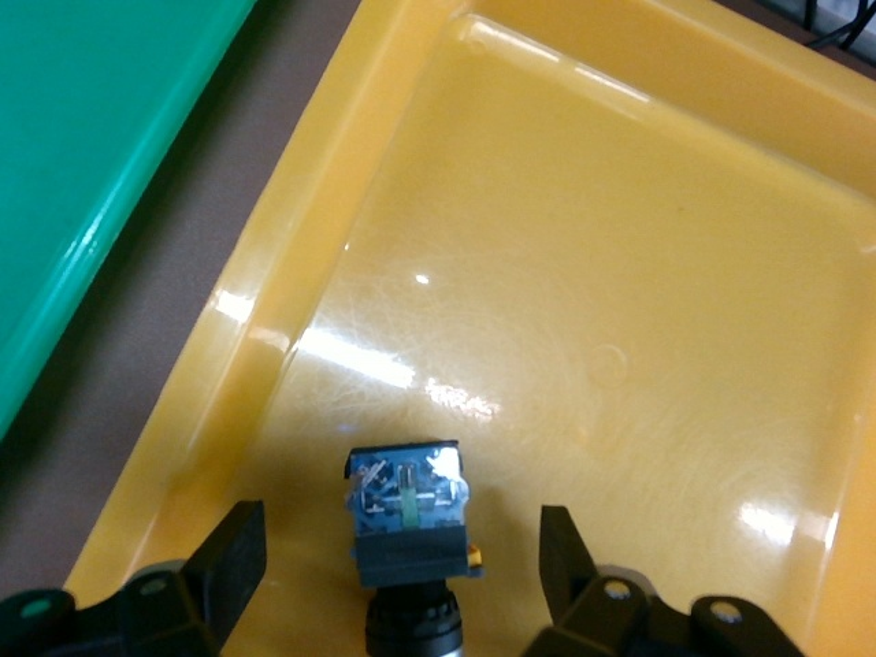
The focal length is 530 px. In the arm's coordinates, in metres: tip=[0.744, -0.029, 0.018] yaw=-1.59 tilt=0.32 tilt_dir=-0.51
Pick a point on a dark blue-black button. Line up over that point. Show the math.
Dark blue-black button: pixel (408, 515)
Going straight down, the gripper lands at: (406, 523)
Gap right in the picture: about 0.000 m
Gap up in the picture: about 0.004 m
Picture right, in the arm's axes = (cos(yaw), sin(yaw)) = (cos(-1.59), sin(-1.59)) = (-0.019, -1.000)
Picture up, in the arm's axes = (-sin(yaw), cos(yaw)) = (1.000, -0.019)
Move = gap right * picture right + gap up * picture up = 0.000 * (-0.019, -1.000) + 0.004 * (1.000, -0.019) = (0.004, 0.000) m
New position = tip + move = (0.744, -0.029) + (0.004, 0.000) = (0.748, -0.029) m
Distance to move = sqrt(0.004^2 + 0.000^2) = 0.004 m
Lined up before the move (within 0.02 m)? 0.004 < 0.02, so yes
